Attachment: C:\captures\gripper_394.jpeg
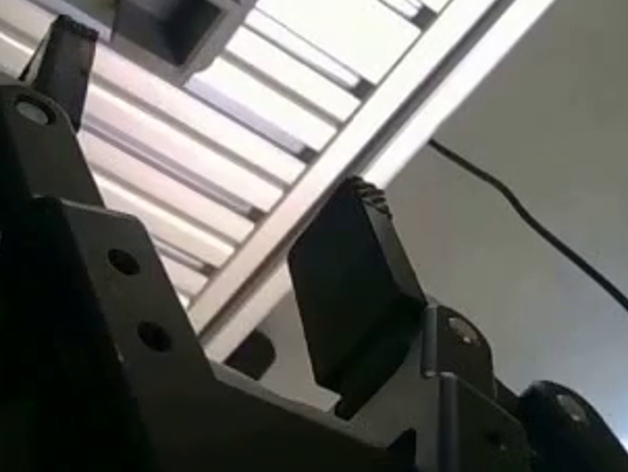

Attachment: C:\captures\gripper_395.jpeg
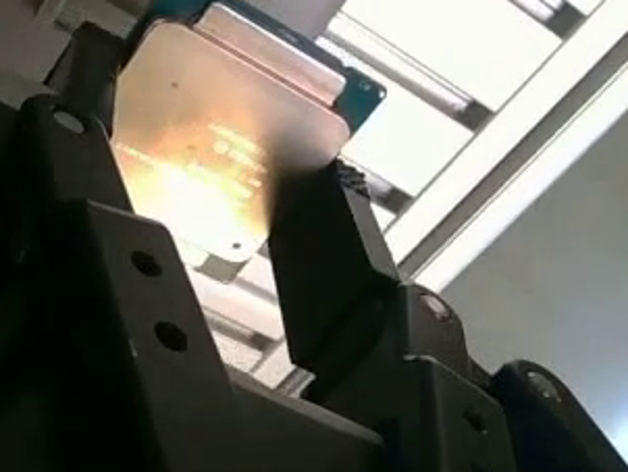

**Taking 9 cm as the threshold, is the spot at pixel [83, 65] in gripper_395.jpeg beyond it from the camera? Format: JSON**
{"result": true}

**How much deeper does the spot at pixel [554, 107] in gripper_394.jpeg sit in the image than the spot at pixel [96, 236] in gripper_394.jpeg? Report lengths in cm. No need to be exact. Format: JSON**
{"result_cm": 68}

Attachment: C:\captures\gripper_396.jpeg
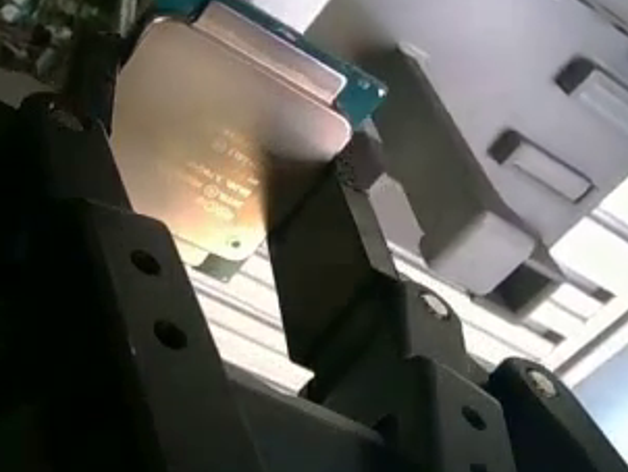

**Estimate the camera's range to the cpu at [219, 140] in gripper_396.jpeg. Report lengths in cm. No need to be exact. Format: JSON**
{"result_cm": 14}

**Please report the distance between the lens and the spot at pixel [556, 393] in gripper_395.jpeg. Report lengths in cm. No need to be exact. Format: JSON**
{"result_cm": 12}

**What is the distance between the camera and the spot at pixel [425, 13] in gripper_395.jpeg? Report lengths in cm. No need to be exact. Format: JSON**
{"result_cm": 25}

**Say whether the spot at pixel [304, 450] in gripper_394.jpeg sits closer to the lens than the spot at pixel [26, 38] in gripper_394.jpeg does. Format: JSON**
{"result": true}

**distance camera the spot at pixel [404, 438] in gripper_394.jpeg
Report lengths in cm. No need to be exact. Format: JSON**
{"result_cm": 10}

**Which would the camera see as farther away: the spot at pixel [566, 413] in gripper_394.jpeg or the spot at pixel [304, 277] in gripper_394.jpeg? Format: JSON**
{"result": "spot at pixel [304, 277] in gripper_394.jpeg"}

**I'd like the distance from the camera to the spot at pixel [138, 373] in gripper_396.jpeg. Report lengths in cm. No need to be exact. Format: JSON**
{"result_cm": 7}

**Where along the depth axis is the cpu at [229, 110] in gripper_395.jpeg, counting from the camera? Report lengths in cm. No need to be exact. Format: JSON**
{"result_cm": 14}

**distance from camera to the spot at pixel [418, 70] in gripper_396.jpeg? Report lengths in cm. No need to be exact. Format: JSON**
{"result_cm": 38}

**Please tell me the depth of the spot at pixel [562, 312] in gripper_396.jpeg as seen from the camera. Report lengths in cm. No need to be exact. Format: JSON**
{"result_cm": 53}

